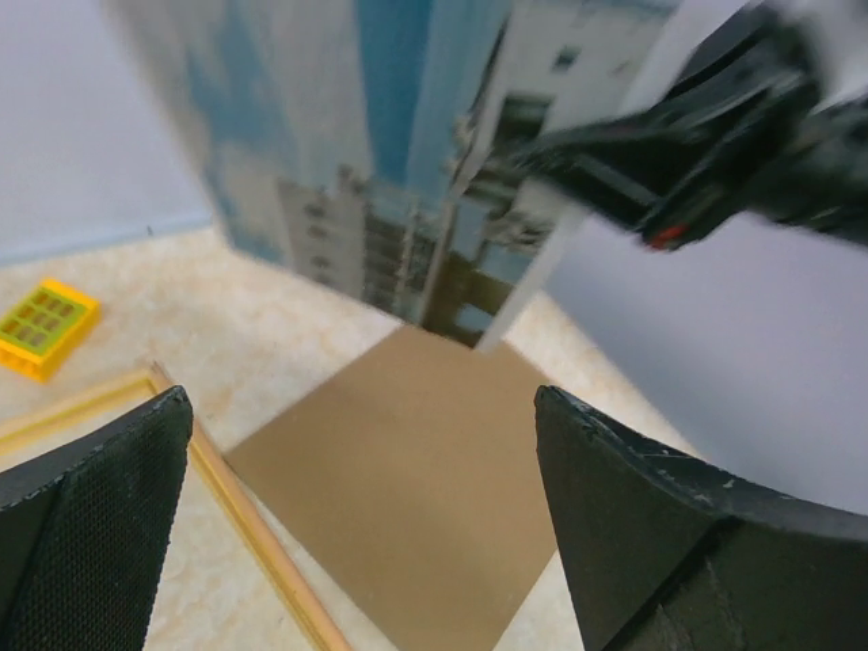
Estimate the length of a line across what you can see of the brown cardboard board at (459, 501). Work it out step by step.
Physical size ~ 30.3 cm
Edges: (340, 371), (533, 582)
Size in pixels = sqrt((533 - 340)**2 + (582 - 371)**2) = 286 px
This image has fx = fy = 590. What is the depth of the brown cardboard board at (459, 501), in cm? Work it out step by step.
Depth = focal length * physical size / size in pixels = 590 * 30.3 / 286 = 62.5 cm
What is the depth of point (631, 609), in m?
0.094
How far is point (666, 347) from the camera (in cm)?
84.5
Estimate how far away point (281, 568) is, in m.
0.525
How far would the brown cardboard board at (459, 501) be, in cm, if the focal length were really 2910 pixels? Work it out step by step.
Depth = focal length * physical size / size in pixels = 2910 * 30.3 / 286 = 308.3 cm
